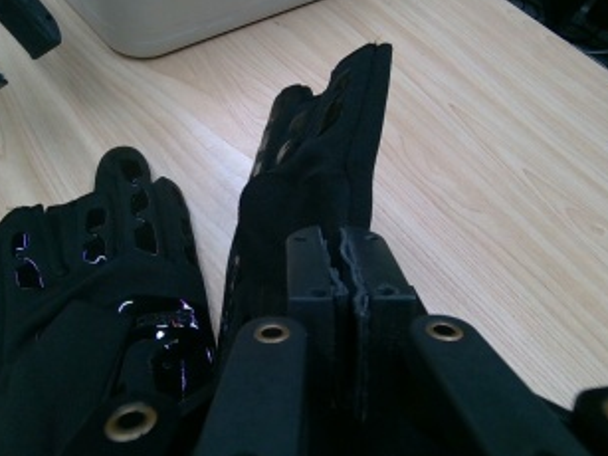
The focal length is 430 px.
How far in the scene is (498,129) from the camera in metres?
0.333

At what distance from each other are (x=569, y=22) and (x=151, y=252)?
216.6 cm

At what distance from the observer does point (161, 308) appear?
7.98 inches

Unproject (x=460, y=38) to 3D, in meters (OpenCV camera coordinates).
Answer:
(0.142, -0.172, 0.394)

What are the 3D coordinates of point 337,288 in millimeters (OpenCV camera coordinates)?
(7, 12, 87)

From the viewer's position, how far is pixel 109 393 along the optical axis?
0.581ft

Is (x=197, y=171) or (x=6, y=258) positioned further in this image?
(x=197, y=171)

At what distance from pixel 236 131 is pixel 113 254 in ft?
0.395

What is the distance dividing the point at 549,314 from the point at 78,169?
0.289 metres

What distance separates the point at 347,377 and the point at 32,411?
151 mm

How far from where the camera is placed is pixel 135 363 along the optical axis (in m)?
0.184

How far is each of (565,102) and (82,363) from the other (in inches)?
15.86

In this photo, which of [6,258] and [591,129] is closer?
[6,258]

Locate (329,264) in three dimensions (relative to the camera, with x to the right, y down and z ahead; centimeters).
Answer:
(0.6, 0.8, 10.0)

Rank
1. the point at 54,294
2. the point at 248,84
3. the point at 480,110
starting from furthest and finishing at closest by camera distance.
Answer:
the point at 480,110, the point at 248,84, the point at 54,294

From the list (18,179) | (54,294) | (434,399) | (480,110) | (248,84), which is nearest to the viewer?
(434,399)

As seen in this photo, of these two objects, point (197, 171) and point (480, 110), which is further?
point (480, 110)

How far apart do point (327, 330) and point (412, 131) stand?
26.3 cm

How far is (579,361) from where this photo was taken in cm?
23.9

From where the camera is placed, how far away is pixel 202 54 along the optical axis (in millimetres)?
325

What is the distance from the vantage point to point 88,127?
10.61 inches

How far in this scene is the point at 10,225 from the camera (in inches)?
8.00

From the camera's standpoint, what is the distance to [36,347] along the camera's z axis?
0.183 metres
